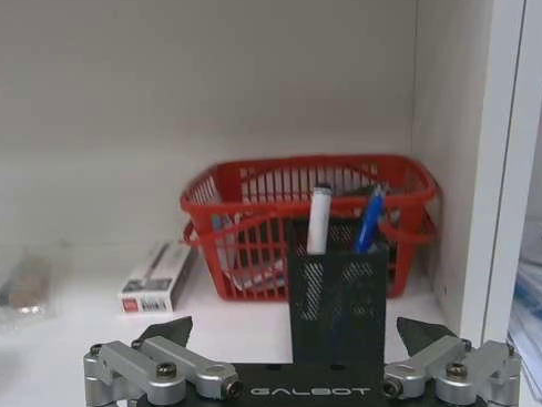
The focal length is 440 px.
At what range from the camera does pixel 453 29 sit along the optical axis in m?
0.358

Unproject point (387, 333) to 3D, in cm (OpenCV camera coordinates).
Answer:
(10.4, 11.7, 38.3)

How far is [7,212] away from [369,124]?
0.526 meters

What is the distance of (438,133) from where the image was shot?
411 millimetres

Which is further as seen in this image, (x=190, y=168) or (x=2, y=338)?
(x=190, y=168)

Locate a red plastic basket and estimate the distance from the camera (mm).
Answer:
[257,206], 386 mm

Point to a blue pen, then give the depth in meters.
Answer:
(368, 219), 0.338 meters

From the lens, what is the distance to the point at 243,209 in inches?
15.37

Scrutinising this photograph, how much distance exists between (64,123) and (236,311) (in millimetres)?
349

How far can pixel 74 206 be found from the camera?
0.616m

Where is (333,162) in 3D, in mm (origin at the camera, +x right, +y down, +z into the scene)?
(77, -50, 545)

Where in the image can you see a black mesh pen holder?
(337, 302)

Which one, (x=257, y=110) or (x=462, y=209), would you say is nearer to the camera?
(x=462, y=209)

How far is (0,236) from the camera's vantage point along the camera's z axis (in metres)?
0.646

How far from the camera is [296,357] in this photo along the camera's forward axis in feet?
1.081

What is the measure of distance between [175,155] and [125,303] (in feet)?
0.699

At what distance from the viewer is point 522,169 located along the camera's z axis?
0.302 m

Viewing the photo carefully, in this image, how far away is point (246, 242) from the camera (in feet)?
1.340

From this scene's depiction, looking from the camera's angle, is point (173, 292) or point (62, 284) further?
point (62, 284)

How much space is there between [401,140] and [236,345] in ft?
1.052
